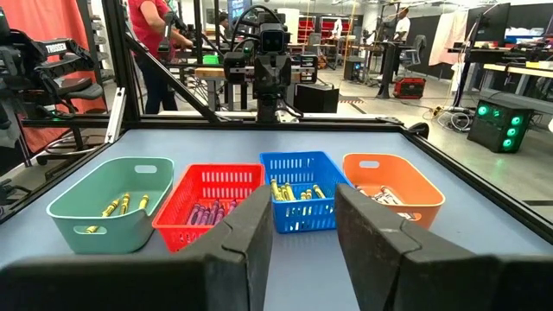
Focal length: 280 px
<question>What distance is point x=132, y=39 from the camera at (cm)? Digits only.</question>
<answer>68.7</answer>
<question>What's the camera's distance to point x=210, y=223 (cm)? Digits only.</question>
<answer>36.7</answer>
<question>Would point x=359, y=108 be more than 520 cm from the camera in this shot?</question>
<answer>no</answer>
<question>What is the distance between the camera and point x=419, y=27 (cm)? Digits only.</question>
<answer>401.6</answer>
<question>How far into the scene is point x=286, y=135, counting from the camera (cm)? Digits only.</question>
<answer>72.4</answer>
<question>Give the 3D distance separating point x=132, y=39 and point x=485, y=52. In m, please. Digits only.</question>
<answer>3.964</answer>
